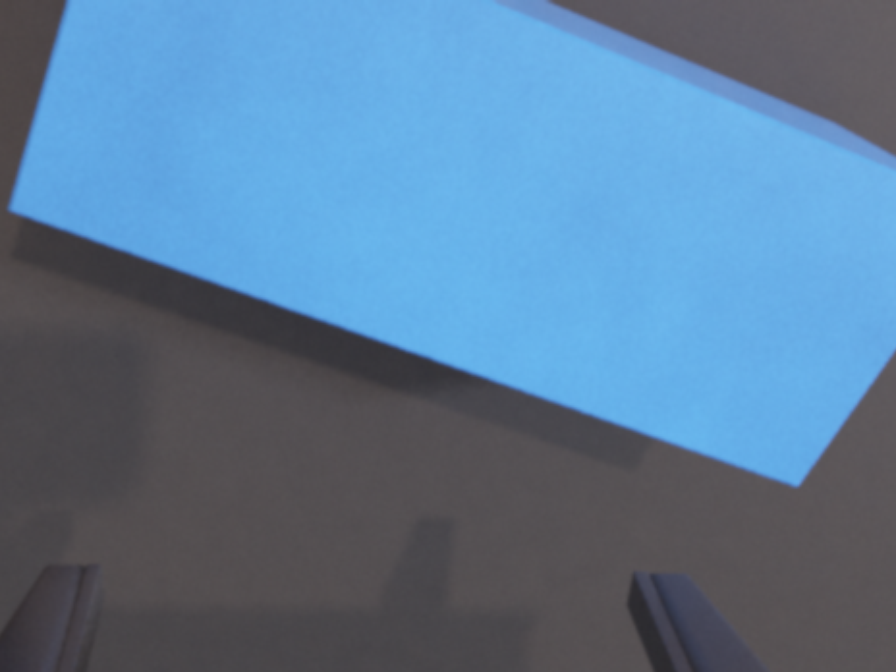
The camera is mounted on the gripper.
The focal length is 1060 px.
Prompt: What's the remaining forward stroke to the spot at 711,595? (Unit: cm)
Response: 7.6

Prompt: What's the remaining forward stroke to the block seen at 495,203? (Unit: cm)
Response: 3.0

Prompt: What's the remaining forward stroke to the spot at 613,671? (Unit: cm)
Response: 7.5

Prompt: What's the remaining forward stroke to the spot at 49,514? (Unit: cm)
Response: 7.4

